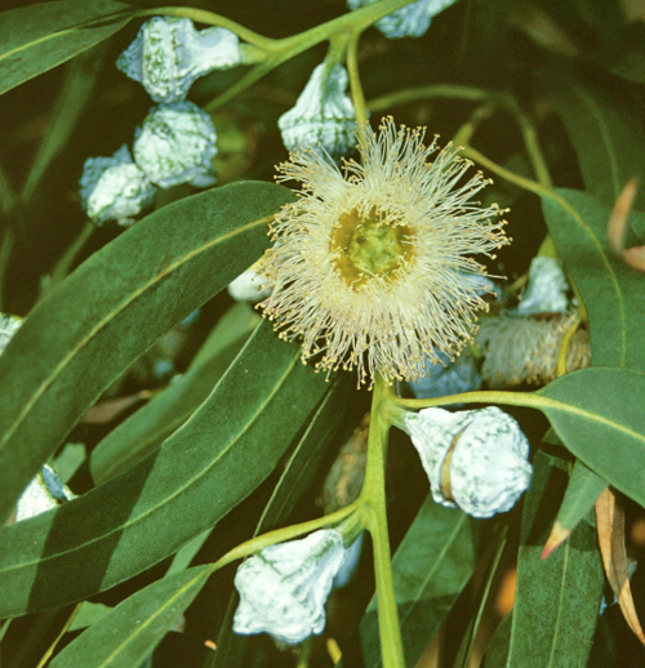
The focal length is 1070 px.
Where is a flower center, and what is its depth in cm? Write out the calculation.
Location: (369, 246)
Edges: (332, 250), (410, 244)
Apparent size = √((410 - 332)² + (250 - 244)²) = 78 px
Actual size ≈ 1.5 cm
Depth = focal length × actual size / apparent size = 1070 × 1.5 / 78 = 20.6 cm
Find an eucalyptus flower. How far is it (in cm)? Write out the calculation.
Location: (381, 255)
Edges: (334, 369), (422, 129)
Apparent size = √((422 - 334)² + (369 - 129)²) = 256 px
Actual size ≈ 4.8 cm
Depth = focal length × actual size / apparent size = 1070 × 4.8 / 256 = 20.1 cm
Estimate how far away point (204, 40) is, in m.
0.195
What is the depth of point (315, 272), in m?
0.203
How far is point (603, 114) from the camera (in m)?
0.209
